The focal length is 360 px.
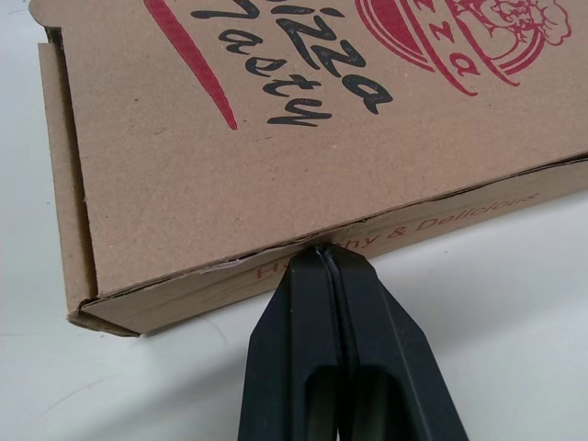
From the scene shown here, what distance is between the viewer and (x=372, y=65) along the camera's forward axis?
0.347ft

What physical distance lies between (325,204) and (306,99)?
0.032 meters

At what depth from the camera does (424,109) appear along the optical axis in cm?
10.1

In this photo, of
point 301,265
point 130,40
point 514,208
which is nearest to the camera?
point 301,265

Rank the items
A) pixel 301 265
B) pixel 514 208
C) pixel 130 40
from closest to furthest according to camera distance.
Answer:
pixel 301 265
pixel 130 40
pixel 514 208

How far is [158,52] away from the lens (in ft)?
0.327

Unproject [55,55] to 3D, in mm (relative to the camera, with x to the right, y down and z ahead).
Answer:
(-67, -47, 99)

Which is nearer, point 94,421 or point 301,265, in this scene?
point 301,265

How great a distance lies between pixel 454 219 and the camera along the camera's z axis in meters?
0.117

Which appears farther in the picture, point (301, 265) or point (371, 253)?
point (371, 253)

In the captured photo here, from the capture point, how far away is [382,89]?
0.337 ft

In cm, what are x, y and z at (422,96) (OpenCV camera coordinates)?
(3.7, -3.6, 10.3)

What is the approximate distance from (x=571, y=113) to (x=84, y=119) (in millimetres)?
137

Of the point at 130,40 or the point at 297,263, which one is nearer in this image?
the point at 297,263

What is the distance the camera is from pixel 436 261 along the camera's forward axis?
13.5cm

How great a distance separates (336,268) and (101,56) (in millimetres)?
86

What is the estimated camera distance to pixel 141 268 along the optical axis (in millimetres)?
75

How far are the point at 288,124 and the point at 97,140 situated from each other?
0.157ft

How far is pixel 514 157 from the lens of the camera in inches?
3.84

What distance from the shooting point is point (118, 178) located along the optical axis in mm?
84

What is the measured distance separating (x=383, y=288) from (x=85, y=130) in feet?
0.264

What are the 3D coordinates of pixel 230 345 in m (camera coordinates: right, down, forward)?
(-0.021, 0.040, 0.118)
